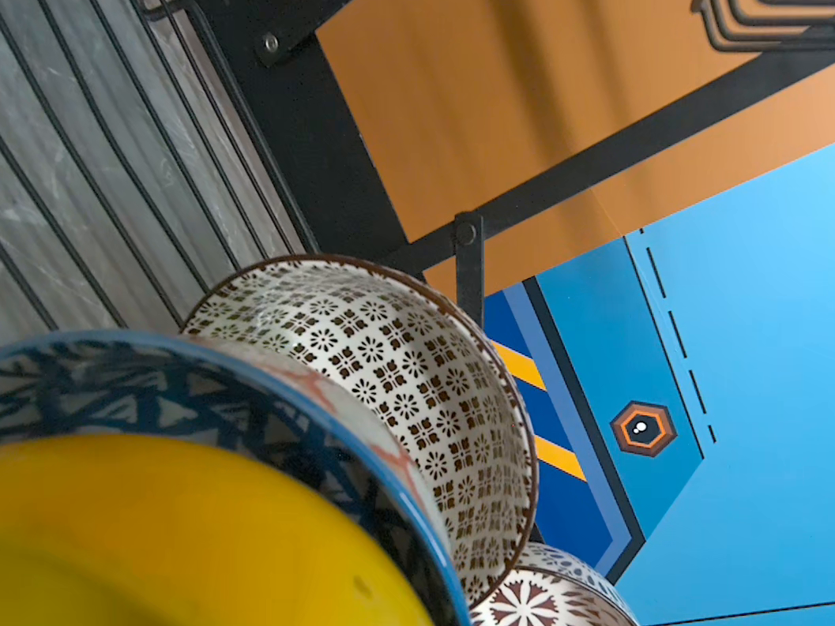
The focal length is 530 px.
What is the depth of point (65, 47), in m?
0.191
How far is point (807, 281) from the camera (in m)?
0.335
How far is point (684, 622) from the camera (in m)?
0.477
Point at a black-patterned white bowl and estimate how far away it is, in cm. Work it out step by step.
Location: (350, 316)
Edge pixels: (260, 263), (532, 519)
Apparent span = sqrt((532 - 260)**2 + (519 - 263)**2) = 374 px
True span ~ 12.5 cm
Distance = focal length * true span / apparent span = 530 * 12.5 / 374 = 17.7 cm
